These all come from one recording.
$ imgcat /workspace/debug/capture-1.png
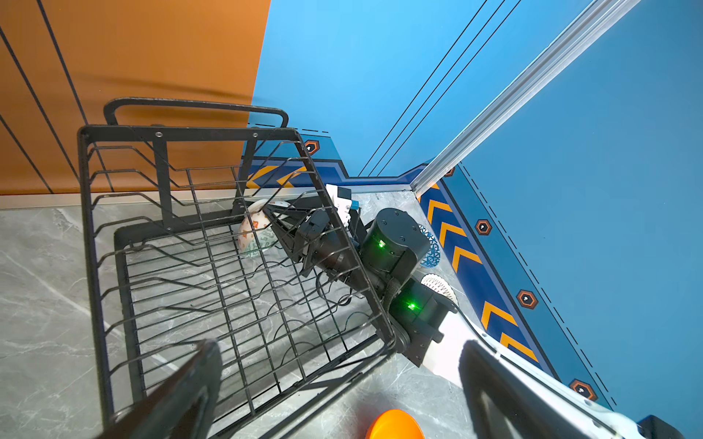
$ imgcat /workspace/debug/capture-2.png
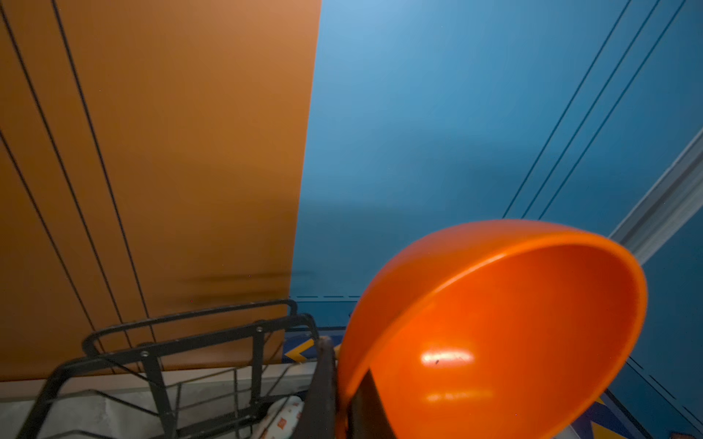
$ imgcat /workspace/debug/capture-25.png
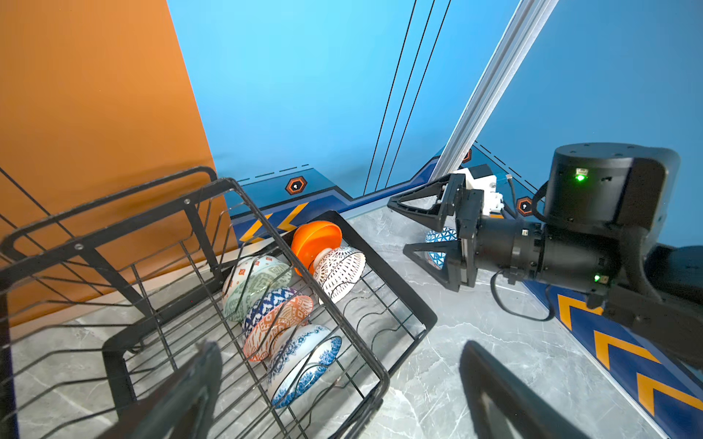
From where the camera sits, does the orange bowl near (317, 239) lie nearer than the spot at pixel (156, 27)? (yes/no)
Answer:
No.
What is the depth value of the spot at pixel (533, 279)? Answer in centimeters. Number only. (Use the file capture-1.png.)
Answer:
61.4
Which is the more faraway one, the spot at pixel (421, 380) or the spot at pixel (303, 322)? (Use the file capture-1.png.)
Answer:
spot at pixel (421, 380)
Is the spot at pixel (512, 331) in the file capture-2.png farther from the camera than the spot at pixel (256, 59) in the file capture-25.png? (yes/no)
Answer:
No.
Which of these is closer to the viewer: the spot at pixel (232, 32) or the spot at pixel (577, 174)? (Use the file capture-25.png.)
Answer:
spot at pixel (577, 174)
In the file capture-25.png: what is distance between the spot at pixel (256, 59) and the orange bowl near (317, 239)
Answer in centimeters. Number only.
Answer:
27.5
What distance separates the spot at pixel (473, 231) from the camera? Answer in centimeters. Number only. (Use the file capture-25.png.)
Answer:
24.5
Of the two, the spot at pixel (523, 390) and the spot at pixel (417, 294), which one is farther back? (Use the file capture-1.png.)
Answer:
spot at pixel (417, 294)
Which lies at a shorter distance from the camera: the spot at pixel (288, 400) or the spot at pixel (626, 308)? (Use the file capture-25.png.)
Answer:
spot at pixel (626, 308)
